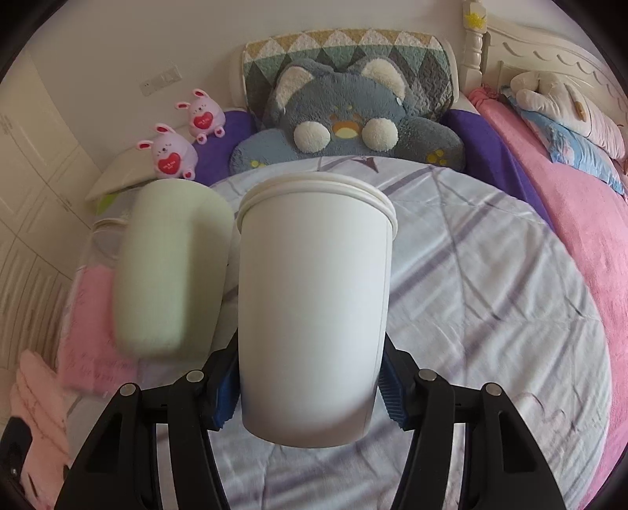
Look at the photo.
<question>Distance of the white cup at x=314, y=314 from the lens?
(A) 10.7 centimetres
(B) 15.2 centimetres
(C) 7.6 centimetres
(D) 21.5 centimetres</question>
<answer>C</answer>
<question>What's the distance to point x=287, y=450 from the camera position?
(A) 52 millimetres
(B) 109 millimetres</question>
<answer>B</answer>
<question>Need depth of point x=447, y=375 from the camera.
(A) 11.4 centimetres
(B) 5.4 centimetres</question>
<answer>A</answer>
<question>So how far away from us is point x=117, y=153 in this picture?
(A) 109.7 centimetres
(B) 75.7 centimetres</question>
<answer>A</answer>
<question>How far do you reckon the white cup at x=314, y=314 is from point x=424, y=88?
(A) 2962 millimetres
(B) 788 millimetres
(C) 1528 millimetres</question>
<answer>B</answer>
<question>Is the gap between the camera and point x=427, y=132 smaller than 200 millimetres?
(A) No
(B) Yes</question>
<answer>A</answer>
